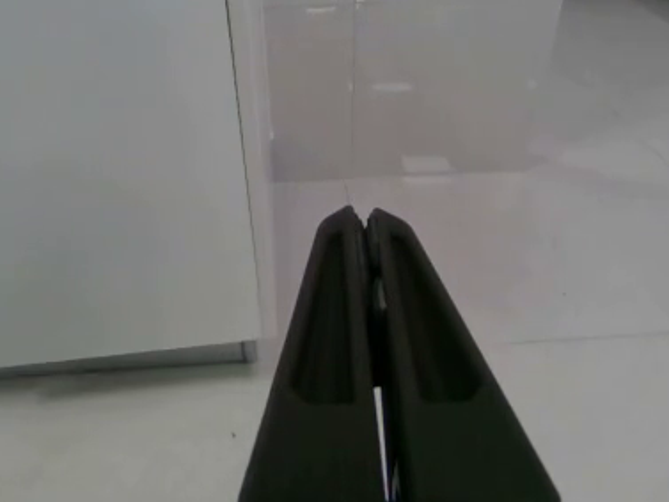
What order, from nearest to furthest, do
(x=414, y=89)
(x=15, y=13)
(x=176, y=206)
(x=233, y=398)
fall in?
(x=15, y=13)
(x=176, y=206)
(x=233, y=398)
(x=414, y=89)

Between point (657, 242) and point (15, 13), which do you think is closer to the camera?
point (15, 13)

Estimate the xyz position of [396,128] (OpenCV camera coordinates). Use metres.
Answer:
(0.133, -0.268, 1.275)

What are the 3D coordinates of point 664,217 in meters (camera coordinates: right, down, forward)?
(0.646, -0.066, 1.147)

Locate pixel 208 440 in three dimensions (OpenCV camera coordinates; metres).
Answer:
(-0.178, 0.267, 0.812)

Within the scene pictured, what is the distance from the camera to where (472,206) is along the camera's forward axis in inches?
45.64

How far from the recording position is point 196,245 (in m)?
0.69

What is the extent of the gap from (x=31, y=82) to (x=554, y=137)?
1.12 metres

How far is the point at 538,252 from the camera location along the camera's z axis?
107.6 cm

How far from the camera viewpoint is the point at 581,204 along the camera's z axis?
45.90 inches

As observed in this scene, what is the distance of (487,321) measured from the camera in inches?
37.98

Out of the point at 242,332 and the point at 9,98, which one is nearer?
the point at 9,98

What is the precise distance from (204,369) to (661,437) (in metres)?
0.66

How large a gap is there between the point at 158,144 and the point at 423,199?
2.250ft

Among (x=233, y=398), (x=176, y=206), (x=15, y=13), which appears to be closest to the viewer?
(x=15, y=13)

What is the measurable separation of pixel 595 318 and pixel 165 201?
724 mm

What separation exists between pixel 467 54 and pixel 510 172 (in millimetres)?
266

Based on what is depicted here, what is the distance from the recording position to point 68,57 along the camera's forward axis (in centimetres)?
52.0

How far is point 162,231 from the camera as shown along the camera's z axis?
0.67 metres

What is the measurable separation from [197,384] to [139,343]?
121 millimetres

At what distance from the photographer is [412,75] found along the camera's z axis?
3.913 ft

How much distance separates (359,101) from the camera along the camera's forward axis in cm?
122.1

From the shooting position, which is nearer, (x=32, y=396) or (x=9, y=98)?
(x=9, y=98)
